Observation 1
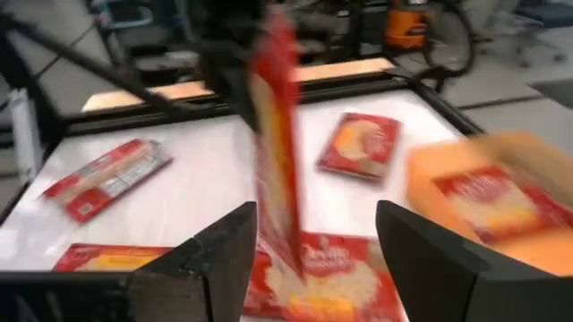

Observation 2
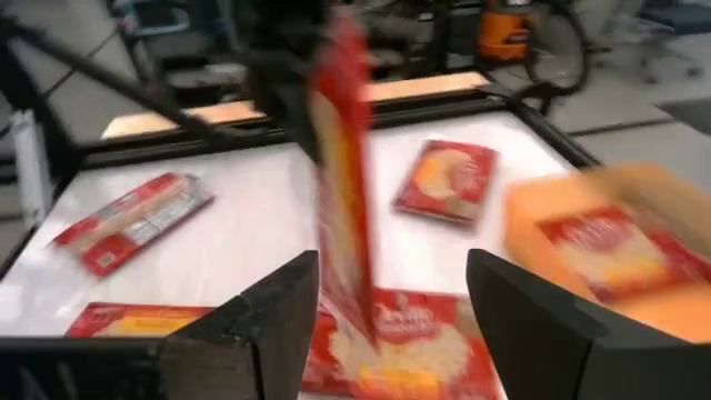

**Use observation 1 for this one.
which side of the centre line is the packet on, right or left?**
left

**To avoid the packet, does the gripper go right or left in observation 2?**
right

